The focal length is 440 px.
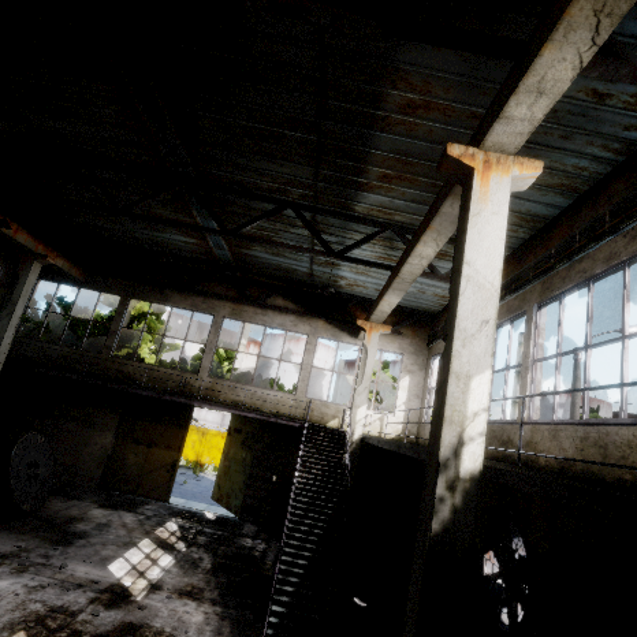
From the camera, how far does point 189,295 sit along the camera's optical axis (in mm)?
18790

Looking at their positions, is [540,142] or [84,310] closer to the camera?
[540,142]

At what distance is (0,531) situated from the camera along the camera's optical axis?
10957 mm

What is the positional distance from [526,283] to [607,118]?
415 cm

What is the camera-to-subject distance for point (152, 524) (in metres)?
14.1

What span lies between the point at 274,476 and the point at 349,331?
21.4 feet

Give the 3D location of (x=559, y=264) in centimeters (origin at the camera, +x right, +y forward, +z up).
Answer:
(492, 889, 112)

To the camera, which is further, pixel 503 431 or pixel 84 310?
pixel 84 310

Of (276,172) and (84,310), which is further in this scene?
(84,310)

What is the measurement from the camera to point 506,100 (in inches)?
188

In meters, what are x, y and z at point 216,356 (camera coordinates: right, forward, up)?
(-9.76, 42.03, -3.52)

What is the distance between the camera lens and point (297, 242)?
14.5 metres

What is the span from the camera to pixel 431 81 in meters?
6.87

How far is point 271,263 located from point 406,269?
8.16 m

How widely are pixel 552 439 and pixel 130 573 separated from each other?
9510 millimetres

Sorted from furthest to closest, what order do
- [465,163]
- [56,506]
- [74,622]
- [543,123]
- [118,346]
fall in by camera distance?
[118,346], [56,506], [74,622], [543,123], [465,163]

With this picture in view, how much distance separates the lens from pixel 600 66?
4.59m

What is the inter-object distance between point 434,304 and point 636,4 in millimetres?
12832

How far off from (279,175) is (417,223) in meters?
3.78

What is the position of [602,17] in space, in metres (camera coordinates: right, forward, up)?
(2.41, 3.64, 2.56)

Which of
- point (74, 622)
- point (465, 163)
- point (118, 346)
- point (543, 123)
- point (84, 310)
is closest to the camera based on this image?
point (465, 163)

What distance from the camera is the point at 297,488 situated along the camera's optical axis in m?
15.2

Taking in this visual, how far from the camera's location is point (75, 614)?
26.0 feet
